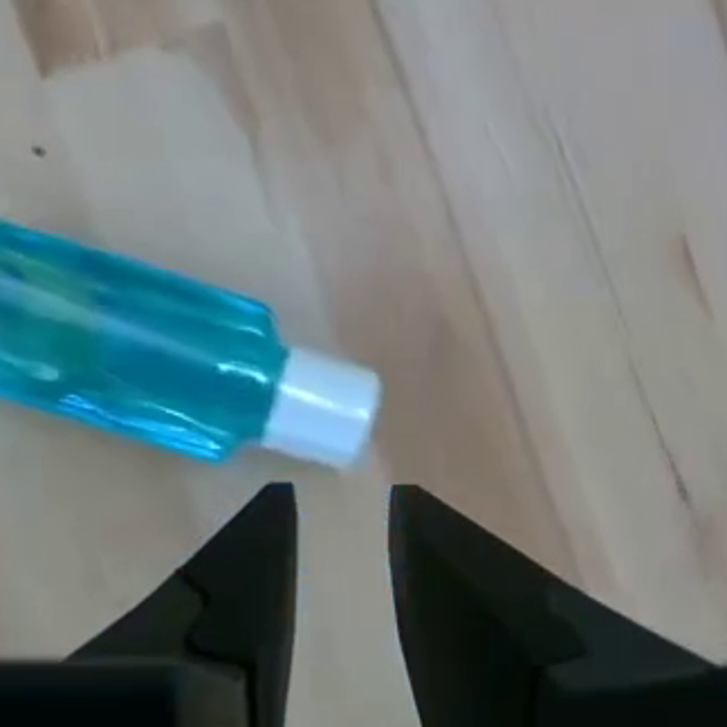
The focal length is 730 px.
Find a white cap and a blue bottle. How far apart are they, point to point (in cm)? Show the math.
White cap: pixel (326, 405), depth ≈ 14.7 cm
Blue bottle: pixel (90, 337), depth ≈ 14.2 cm
Gap across the image ≈ 4.8 cm
Depth gap = 14.7 - 14.2 = 0.5 cm
Total distance = √(gap across the image² + depth gap²) = √(4.8² + 0.5²) = 4.8 cm
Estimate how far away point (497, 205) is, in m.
0.17
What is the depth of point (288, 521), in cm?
9.1
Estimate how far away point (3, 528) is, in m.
0.16
